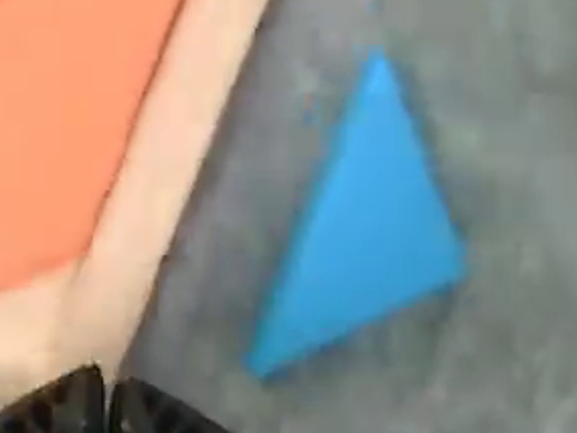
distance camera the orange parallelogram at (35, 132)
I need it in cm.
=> 11.6 cm or so.
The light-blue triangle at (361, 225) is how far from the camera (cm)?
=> Estimated at 13.1 cm.
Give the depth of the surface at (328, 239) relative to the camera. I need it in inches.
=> The depth is 5.1 in.
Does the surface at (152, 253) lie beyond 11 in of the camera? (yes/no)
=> No.
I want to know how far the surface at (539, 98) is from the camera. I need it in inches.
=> 5.7 in.
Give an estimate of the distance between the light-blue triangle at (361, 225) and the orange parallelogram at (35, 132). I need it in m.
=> That's roughly 0.047 m.
